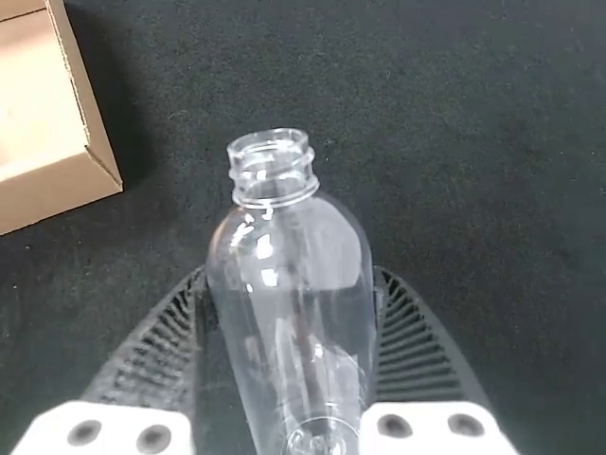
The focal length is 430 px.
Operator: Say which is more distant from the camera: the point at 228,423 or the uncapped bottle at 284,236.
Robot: point at 228,423
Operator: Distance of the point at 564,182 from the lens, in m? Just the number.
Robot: 0.252
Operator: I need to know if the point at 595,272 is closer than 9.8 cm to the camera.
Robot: no
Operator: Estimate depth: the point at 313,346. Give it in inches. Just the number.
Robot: 4.8
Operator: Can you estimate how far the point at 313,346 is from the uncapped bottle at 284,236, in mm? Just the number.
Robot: 33
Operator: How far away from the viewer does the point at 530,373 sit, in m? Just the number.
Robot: 0.223
